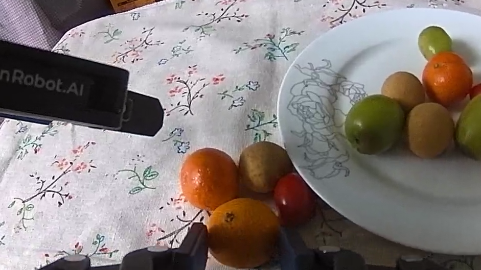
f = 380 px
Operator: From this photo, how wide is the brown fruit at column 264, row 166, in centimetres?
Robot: 3.0 cm
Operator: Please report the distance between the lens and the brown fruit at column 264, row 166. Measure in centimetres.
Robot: Estimated at 19.4 cm.
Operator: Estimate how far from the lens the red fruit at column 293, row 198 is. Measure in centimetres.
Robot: Close to 18.3 cm.
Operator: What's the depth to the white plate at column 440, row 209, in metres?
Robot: It's about 0.164 m away.
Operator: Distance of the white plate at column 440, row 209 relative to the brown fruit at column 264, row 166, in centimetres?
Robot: Roughly 9.2 cm in a straight line.
